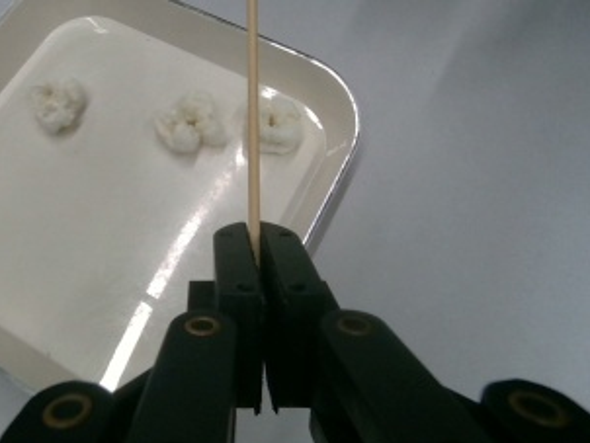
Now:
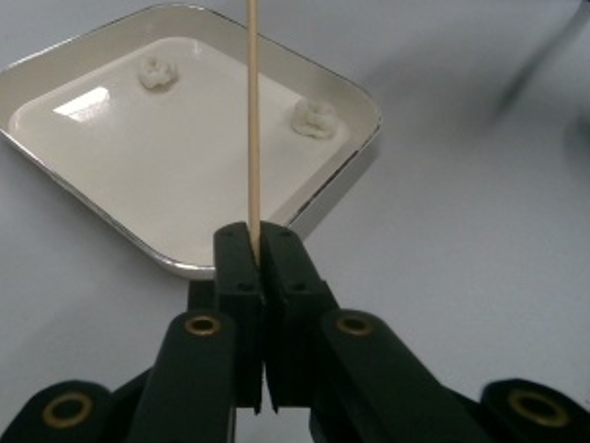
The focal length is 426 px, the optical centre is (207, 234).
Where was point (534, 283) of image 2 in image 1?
[565, 316]
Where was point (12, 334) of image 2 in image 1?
out of view
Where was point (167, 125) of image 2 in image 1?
[86, 188]
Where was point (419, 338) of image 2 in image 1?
hidden
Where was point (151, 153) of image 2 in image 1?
[75, 241]
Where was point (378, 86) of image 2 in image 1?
[356, 24]
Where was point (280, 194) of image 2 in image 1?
hidden
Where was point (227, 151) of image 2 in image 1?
[168, 209]
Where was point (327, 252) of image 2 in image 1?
hidden
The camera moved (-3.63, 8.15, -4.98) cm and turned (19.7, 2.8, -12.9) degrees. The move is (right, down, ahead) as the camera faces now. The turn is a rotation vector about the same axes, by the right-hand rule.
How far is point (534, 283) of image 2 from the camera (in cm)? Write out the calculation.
Match in image 1: (565, 316)
Lens distortion: small
Without the rotation = (565, 316) rotated by (-19.7, -2.8, 12.9) degrees = (541, 570)
Parallax in y = 570 - 283 = 287 px
Pixels from centre = 570 - 234 = 336 px
Depth = (focal length * move down - pixels from centre * move ahead) / parallax = (426 * 8.15 - 336 * (-4.98)) / 287 = (3471.9 - (-1673.28)) / 287 = 5145.18 / 287 = 17.9 cm
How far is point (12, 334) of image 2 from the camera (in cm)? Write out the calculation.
Match in image 1: out of view, so can't triangulate
Estimated depth ≈ 14.2 cm
